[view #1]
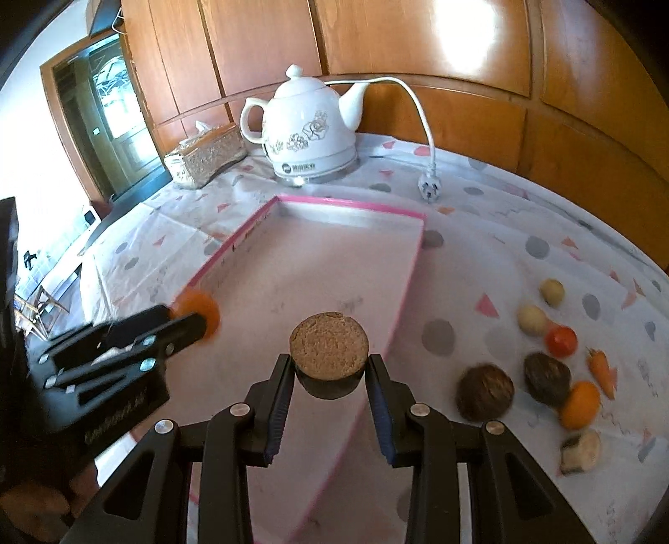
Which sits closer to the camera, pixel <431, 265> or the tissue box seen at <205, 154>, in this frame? pixel <431, 265>
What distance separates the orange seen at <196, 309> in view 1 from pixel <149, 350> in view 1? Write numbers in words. six centimetres
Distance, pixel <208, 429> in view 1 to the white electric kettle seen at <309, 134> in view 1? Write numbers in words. thirty-seven centimetres
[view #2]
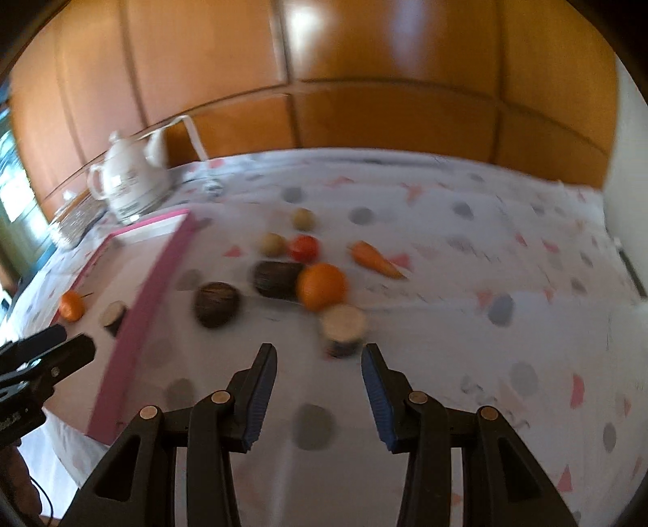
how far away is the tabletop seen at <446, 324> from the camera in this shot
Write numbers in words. eighteen centimetres
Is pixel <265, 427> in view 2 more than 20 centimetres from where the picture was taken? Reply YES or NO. NO
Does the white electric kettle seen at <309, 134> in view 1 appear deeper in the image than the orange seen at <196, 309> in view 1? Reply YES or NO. YES
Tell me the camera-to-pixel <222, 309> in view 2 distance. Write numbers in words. nineteen centimetres
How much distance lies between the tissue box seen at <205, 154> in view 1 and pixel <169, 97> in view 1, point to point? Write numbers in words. sixty-seven centimetres
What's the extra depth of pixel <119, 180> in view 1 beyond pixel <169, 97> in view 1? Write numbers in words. one hundred ninety-six centimetres
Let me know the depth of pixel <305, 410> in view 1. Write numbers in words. sixteen centimetres
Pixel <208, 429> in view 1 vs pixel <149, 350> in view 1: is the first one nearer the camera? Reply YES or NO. YES
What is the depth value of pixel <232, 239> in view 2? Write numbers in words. twenty-eight centimetres
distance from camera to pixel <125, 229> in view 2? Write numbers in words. thirty-one centimetres
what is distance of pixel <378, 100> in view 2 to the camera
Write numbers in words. thirty-four centimetres
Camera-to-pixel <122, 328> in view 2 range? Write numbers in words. sixteen centimetres
